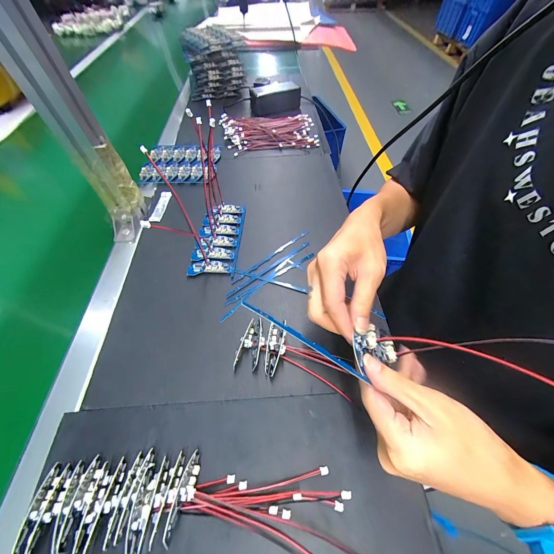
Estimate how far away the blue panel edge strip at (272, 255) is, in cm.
39.1
